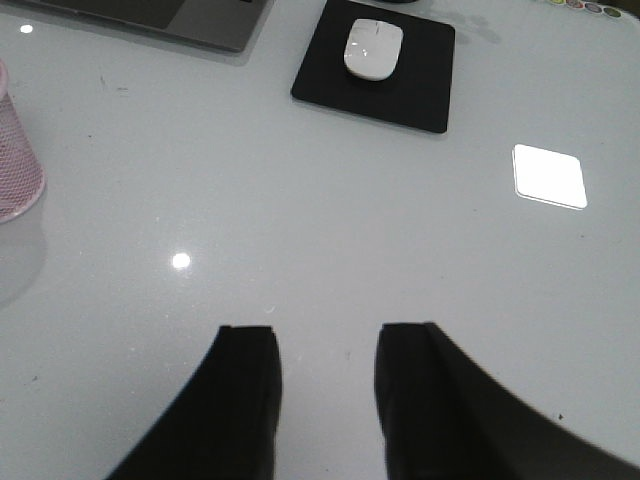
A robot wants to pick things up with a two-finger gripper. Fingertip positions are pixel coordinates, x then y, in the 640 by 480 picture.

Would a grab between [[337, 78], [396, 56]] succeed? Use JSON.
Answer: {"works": false, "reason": "finger_hits_object"}

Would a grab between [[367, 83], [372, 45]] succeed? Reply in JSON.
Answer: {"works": false, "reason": "finger_hits_object"}

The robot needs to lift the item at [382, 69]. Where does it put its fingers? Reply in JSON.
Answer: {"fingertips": [[336, 49], [404, 66]]}

